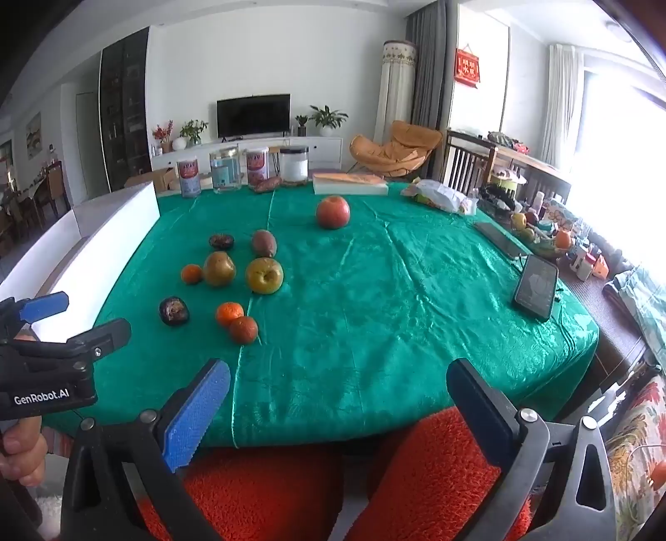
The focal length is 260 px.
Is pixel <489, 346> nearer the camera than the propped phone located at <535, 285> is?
yes
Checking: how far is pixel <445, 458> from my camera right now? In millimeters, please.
161 mm
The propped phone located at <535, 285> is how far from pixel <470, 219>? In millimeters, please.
314 mm
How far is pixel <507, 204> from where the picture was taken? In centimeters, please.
83.4 cm
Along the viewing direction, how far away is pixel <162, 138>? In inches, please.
87.2 in
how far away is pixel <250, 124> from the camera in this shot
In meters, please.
2.436 m
